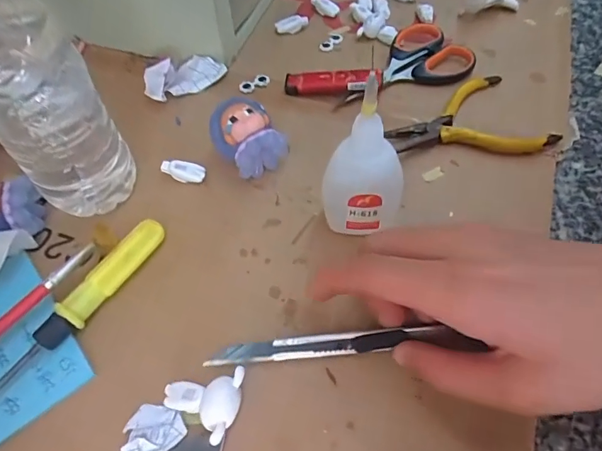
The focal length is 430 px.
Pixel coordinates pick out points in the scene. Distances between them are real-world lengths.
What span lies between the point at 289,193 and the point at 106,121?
0.119 metres

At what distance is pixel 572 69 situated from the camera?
0.363m

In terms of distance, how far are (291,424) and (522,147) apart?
0.232 meters

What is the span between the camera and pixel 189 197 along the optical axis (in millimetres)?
290

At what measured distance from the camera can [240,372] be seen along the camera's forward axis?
0.212 meters

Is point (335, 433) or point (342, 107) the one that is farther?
point (342, 107)

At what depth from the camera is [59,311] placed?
228 mm

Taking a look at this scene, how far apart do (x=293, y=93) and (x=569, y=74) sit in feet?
0.754

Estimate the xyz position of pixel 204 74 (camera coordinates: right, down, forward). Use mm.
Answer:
(-78, -123, 351)

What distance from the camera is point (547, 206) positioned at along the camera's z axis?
0.285 metres

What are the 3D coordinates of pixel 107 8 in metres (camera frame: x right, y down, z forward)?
(-0.156, -0.175, 0.350)

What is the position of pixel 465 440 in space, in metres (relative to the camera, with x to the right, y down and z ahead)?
(0.077, 0.102, 0.205)

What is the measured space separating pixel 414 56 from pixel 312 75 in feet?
0.277

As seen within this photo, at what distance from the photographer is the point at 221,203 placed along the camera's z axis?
0.288 meters

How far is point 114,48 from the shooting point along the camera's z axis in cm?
38.1

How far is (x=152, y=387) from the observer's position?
0.222 meters

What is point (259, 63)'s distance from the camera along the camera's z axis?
373 millimetres

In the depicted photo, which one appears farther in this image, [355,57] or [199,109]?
[355,57]

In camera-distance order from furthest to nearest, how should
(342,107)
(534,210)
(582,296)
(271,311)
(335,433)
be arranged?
(342,107), (534,210), (271,311), (335,433), (582,296)

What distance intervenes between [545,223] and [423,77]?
145 millimetres

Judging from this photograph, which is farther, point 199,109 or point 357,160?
point 199,109

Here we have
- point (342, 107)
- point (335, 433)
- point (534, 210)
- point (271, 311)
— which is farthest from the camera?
point (342, 107)

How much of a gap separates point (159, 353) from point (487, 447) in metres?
0.170
